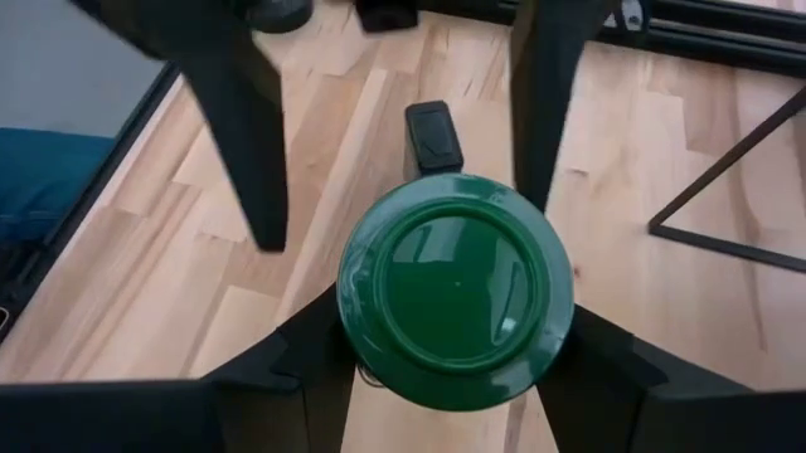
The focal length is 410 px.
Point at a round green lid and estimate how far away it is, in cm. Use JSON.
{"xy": [455, 283], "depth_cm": 7.6}
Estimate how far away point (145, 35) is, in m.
0.109
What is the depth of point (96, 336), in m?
0.296
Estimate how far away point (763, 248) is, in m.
0.334
